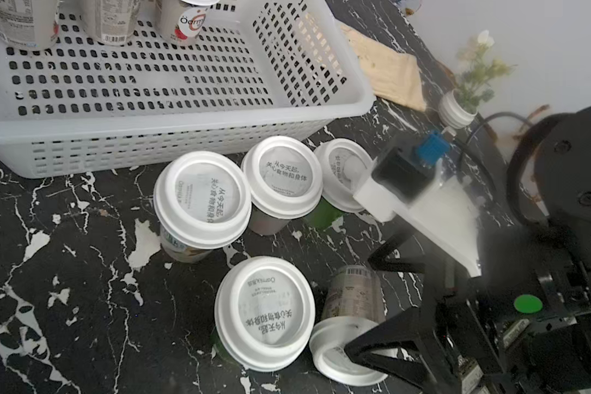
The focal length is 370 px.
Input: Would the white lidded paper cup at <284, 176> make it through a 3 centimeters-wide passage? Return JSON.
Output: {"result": false}
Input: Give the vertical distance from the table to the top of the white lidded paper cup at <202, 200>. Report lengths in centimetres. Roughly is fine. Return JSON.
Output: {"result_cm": 8}
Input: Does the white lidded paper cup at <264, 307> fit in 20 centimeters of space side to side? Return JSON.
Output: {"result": true}
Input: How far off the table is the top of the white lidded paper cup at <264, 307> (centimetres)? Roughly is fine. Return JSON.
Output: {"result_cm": 8}
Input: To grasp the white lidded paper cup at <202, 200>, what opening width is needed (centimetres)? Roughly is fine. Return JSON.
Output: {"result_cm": 7}
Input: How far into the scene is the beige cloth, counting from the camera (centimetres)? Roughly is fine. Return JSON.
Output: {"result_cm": 62}
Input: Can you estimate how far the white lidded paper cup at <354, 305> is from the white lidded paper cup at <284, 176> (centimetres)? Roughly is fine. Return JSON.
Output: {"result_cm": 12}
